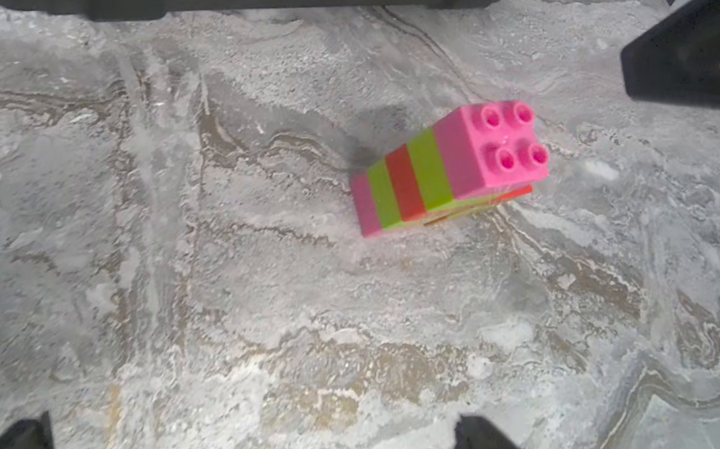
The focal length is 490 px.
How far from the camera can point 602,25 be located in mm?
436

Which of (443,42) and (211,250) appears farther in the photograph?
(443,42)

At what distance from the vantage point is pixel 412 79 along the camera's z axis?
1.043ft

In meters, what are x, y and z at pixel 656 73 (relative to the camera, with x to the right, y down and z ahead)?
(0.087, -0.044, 0.168)

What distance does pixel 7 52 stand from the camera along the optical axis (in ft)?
0.636

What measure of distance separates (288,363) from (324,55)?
0.537ft

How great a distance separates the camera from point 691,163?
1.454ft

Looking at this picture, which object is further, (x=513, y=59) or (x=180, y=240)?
(x=513, y=59)

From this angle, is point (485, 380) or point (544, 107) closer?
point (485, 380)

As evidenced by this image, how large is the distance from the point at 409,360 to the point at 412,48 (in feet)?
0.591

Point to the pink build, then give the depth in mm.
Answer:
(450, 170), 207 mm

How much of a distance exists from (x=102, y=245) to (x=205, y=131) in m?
0.074

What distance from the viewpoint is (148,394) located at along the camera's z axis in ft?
0.660

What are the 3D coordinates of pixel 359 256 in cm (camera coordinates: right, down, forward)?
(-0.3, 1.5, 26.9)

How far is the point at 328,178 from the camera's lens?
27.0 cm

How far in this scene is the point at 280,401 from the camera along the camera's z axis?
231 mm

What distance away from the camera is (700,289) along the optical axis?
0.407m

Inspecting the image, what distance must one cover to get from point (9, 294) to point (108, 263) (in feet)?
0.132
